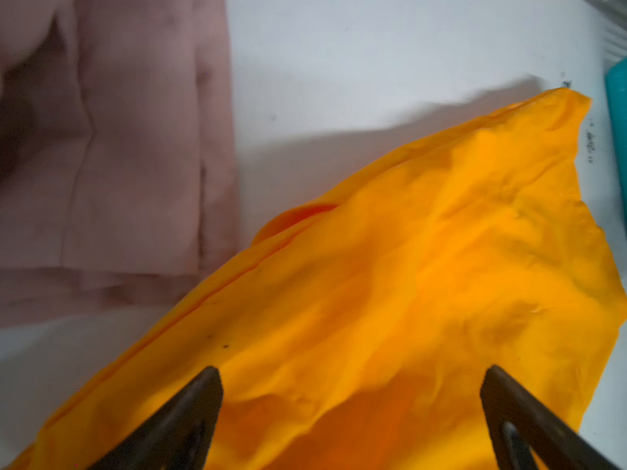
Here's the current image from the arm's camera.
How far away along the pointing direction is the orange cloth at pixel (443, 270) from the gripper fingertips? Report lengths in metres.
0.105 metres

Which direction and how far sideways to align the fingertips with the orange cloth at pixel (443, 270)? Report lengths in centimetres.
Right: 7.3 centimetres

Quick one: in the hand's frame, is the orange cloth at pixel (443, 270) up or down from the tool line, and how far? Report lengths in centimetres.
Down: 3.2 centimetres

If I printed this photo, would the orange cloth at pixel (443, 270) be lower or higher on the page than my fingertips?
Higher

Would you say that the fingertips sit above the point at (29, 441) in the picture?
Yes

